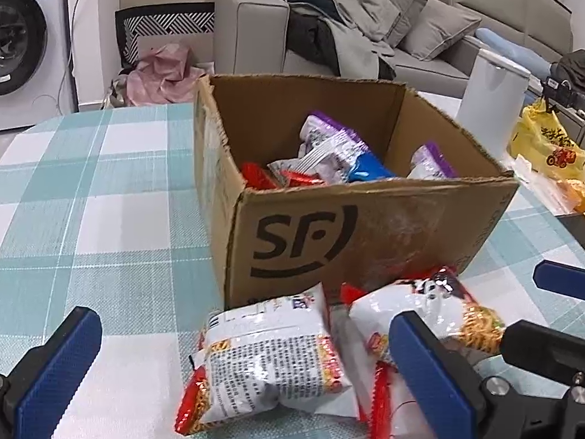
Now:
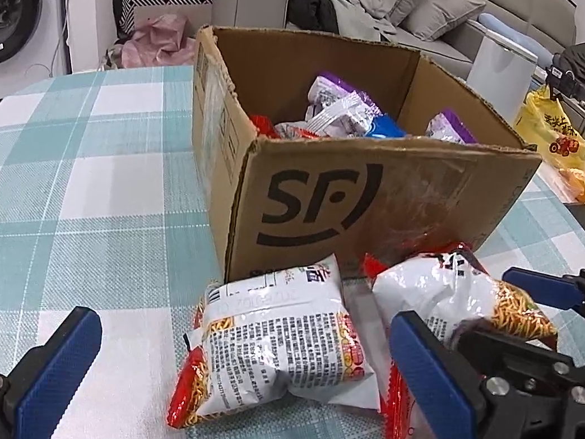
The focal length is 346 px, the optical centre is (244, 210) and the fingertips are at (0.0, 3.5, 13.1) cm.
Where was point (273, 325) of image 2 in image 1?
[263, 345]
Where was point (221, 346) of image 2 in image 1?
[219, 364]
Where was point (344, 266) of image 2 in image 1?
[330, 293]
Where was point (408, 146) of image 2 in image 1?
[381, 187]
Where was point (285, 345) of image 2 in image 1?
[273, 362]
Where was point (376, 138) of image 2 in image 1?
[353, 181]
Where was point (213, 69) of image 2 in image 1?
[209, 120]
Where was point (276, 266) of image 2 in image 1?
[269, 295]
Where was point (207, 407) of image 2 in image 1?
[208, 416]
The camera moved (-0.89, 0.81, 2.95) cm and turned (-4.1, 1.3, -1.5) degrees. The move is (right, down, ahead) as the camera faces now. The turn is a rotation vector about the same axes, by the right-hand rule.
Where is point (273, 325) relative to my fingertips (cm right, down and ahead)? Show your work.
Match in image 1: (263, 345)
Lens distortion: small
With the camera's turn undone = (263, 345) rotated by (4.1, -1.3, 1.5) degrees = (252, 317)
Shift in x = 252 - 273 = -21 px
Pixels from centre = 252 - 244 = 8 px
Depth = (focal length * move right - pixels from centre * move ahead) / shift = (346 * (-0.89) - 8 * 2.95) / (-21) = (-307.94 - 23.6) / (-21) = -331.54 / (-21) = 15.8 cm
Right of the camera: about 1.4 cm
Down from the camera: about 5.5 cm
Offset = (right, down, depth) - fingertips = (1.4, 5.5, 15.8) - (0.0, 3.5, 13.1) = (1.4, 2.0, 2.7) cm
Would closing now pinch that exact spot? no
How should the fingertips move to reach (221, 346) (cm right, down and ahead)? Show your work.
Match in image 1: (219, 364)
Lens distortion: too large to triangulate
Estimated depth: about 15.4 cm
Right of the camera: about -1.1 cm
Down from the camera: about 6.5 cm
Offset = (right, down, depth) - fingertips = (-1.1, 6.5, 15.4) - (0.0, 3.5, 13.1) = (-1.1, 3.0, 2.3) cm
Would closing now pinch that exact spot? no
